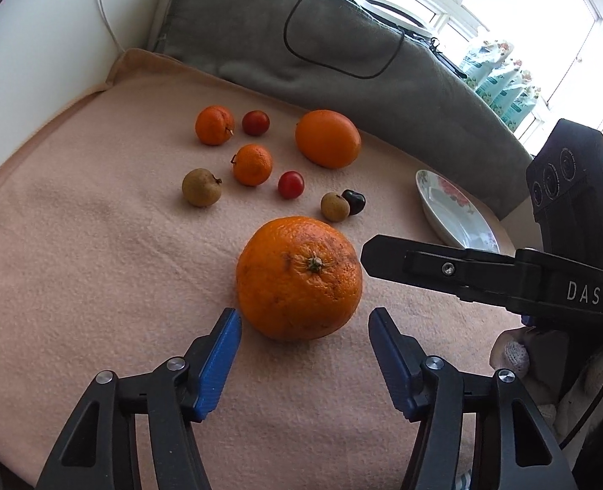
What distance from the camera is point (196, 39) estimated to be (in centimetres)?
26.3

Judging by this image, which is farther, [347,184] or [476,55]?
[476,55]

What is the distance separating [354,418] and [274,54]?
0.41 meters

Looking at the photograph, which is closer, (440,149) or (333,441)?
(333,441)

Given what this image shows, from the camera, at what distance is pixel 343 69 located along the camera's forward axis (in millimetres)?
301

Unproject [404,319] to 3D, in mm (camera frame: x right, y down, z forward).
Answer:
(82, 60, 190)

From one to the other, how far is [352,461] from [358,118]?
39.9cm

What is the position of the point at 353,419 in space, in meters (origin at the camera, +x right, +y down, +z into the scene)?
(0.030, 0.102, 0.124)

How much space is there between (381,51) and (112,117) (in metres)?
0.35

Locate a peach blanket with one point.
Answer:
(78, 260)

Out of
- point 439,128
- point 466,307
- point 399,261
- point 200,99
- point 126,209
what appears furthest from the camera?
point 439,128

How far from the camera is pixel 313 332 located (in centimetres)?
12.6

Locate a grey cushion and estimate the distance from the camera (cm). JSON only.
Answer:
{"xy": [310, 49], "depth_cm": 27.7}

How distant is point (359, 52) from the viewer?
0.916 feet

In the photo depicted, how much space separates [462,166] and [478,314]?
31.9cm

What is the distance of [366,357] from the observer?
0.510ft

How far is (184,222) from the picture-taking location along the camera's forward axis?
0.541ft

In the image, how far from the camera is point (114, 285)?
11.7 centimetres

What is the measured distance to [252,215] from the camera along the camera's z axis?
0.20 m

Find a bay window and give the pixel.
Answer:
(522, 11)

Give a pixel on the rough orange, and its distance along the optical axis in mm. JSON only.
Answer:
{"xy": [298, 278], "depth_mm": 120}
